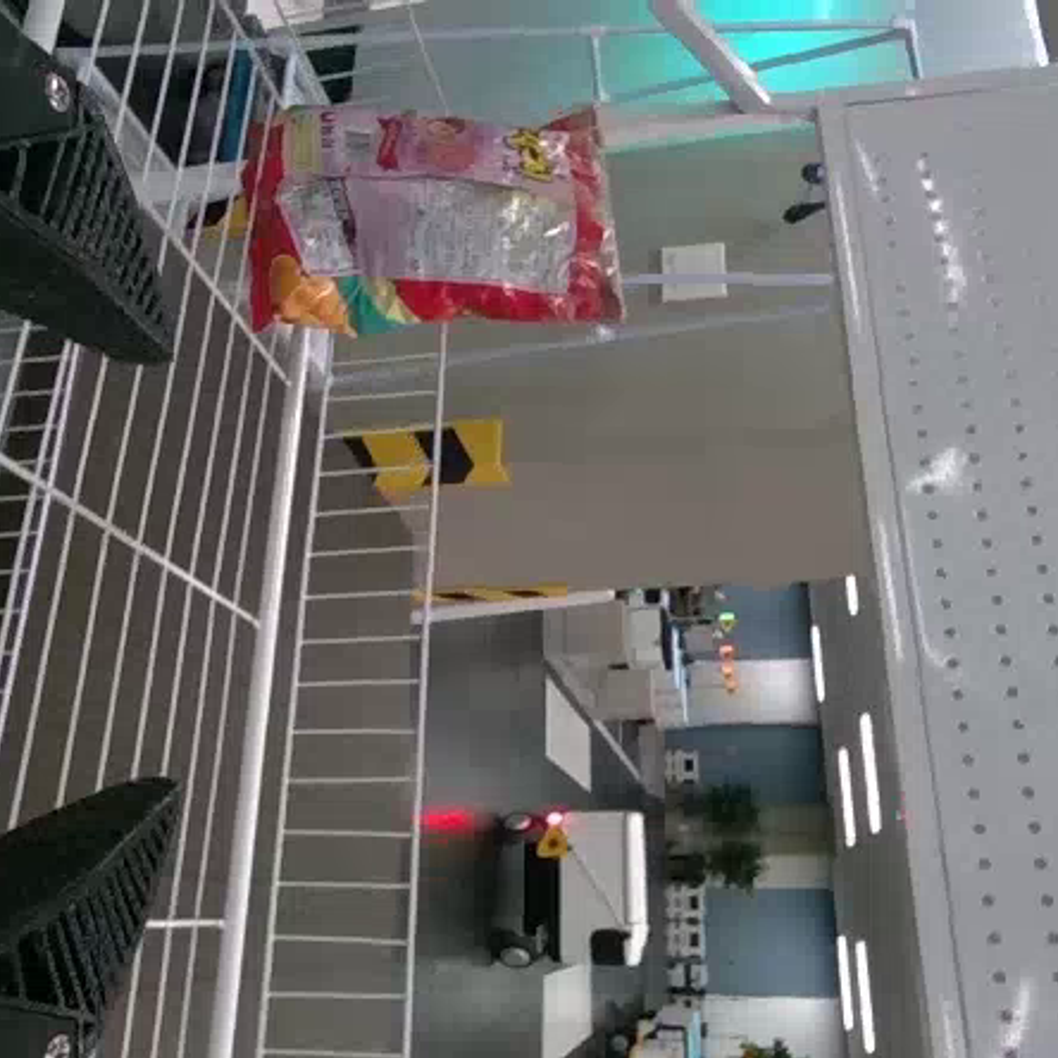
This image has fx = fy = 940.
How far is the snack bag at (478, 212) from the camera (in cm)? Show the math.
True size ≈ 21.2 cm
Opposite edges: (250, 226), (607, 205)
Size in pixels = √((607 − 250)² + (226 − 205)²) = 358 px
Distance = focal length × true size ÷ size in pixels = 940 × 21.2 ÷ 358 = 55.7 cm
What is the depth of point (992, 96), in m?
0.582
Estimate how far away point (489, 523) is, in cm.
201.0
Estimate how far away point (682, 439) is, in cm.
166.4
